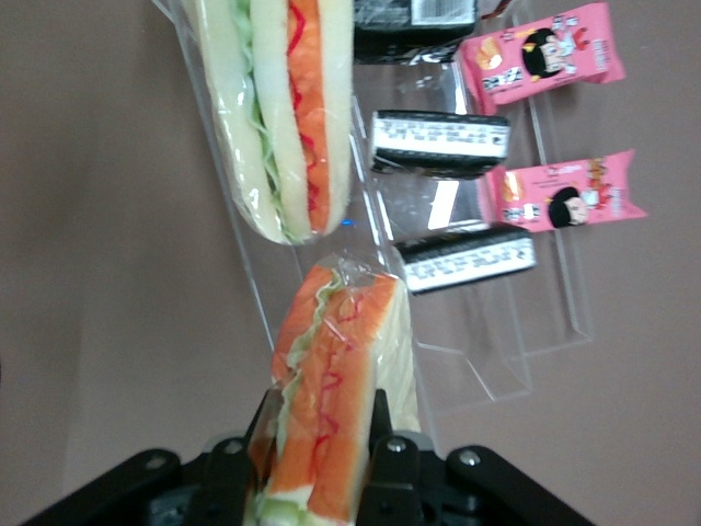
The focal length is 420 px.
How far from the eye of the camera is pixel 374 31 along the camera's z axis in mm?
223

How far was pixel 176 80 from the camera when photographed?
357 mm

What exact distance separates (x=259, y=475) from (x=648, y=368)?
0.42 m

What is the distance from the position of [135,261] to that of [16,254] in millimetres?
105

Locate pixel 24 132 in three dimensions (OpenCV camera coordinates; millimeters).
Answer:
(-284, -113, 360)

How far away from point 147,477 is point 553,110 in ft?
1.29

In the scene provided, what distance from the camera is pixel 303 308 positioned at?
0.16 meters

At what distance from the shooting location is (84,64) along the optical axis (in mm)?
354

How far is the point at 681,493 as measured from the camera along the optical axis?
41.6 cm

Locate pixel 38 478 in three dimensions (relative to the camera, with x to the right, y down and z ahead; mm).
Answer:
(-301, 205, 399)

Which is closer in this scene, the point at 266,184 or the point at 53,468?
the point at 266,184

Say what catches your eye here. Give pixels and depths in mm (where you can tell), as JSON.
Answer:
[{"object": "sandwich", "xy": [342, 373], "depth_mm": 131}, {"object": "clear stepped stand", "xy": [482, 362]}]

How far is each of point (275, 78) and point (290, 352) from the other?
9.8 centimetres

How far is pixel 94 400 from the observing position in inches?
15.38

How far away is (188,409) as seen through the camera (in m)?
0.39

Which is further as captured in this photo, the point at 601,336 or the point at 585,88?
the point at 601,336

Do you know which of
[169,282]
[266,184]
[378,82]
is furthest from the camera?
[169,282]

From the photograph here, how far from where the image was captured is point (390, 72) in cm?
35.4
